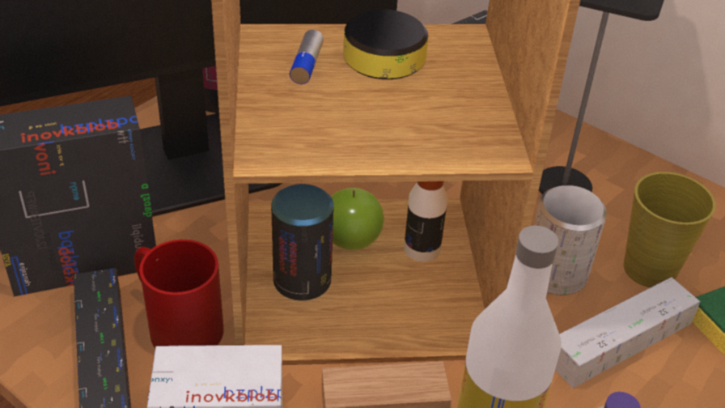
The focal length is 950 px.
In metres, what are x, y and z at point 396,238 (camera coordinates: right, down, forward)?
(0.040, 0.041, 1.140)

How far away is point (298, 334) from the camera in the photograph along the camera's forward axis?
40.20 inches

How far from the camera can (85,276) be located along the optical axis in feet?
3.38

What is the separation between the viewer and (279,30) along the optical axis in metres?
1.01

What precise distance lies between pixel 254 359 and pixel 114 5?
1.414 feet

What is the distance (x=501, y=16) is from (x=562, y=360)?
36.1cm

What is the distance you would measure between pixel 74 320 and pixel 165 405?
8.73 inches

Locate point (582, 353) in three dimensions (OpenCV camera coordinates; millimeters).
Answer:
(227, 154, 979)

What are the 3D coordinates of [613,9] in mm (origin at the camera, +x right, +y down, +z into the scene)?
(266, -206, 1005)

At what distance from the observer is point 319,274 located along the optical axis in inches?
40.69

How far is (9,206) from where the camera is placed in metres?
0.97

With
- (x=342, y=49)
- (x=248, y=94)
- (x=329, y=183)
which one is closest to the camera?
(x=248, y=94)

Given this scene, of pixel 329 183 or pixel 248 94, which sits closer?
pixel 248 94

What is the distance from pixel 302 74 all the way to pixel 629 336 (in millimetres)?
439

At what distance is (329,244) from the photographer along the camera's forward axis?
40.24 inches

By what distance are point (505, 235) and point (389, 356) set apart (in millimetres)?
181

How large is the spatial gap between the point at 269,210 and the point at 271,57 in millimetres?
257

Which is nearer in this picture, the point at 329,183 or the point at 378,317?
the point at 378,317

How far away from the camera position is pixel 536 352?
0.77 metres

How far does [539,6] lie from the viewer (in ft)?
2.68

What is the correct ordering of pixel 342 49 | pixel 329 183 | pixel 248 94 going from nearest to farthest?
pixel 248 94 → pixel 342 49 → pixel 329 183

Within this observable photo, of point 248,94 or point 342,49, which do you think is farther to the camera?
point 342,49

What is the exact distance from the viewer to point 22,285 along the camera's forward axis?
1046mm
